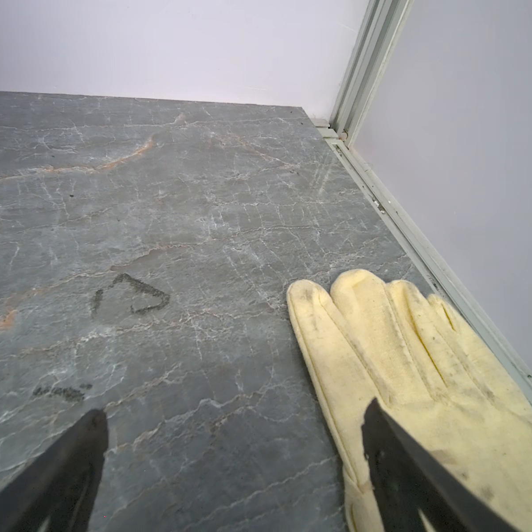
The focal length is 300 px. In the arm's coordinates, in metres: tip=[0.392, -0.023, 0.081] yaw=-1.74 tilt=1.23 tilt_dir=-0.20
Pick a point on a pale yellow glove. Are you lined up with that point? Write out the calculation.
Pale yellow glove: pixel (388, 344)
Spot straight below the gripper: (218, 474)
Offset right in the picture ≈ 0.105 m
Offset up in the picture ≈ 0.064 m
Picture right, in the arm's axes = (cos(yaw), sin(yaw)) = (cos(-1.74), sin(-1.74)) = (-0.168, -0.986)
Picture up, in the arm's axes = (-sin(yaw), cos(yaw)) = (0.986, -0.168)
Move = offset right * picture right + offset up * picture up = 0.105 * (-0.168, -0.986) + 0.064 * (0.986, -0.168) = (0.045, -0.114) m
New position = tip + move = (0.392, -0.023) + (0.045, -0.114) = (0.437, -0.137) m
Distance to move = sqrt(0.045^2 + (-0.114)^2) = 0.123 m
Lined up (within 0.02 m)? 0.123 >= 0.02, so no
